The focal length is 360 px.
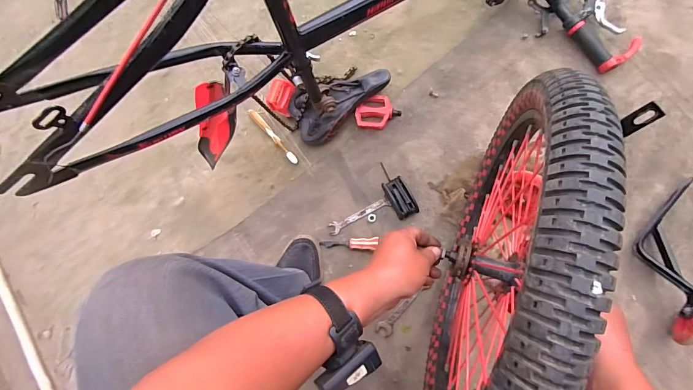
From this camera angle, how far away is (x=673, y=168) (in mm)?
673

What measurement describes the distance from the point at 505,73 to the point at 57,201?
1.089 m

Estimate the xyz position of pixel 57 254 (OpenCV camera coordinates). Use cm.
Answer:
(-68.8, 14.1, 84.8)

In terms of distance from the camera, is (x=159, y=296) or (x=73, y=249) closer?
(x=159, y=296)

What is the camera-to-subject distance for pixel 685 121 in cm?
67.0

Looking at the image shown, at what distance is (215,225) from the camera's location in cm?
82.3

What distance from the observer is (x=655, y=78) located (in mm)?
710

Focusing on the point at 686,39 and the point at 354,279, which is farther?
the point at 686,39

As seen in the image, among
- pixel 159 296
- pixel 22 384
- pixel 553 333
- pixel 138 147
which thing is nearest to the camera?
pixel 553 333

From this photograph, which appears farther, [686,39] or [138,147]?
[686,39]

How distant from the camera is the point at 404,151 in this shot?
768 millimetres

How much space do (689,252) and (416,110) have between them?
57.5 cm

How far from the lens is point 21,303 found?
85.2 centimetres

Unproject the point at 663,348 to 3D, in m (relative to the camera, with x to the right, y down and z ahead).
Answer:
(0.578, 0.280, 0.649)

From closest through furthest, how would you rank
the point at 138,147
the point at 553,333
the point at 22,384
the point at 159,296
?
the point at 553,333, the point at 159,296, the point at 138,147, the point at 22,384

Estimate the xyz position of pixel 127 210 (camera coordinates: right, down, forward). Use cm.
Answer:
(-53.0, 3.8, 86.1)

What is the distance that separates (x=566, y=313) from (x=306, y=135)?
2.076 ft

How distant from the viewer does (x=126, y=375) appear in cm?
30.1

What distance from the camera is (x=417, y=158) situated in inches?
29.99

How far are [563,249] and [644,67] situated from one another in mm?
722

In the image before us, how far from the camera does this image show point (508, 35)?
2.511 feet

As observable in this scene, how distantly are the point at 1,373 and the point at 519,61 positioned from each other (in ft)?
4.428

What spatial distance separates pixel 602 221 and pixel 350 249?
55.7cm
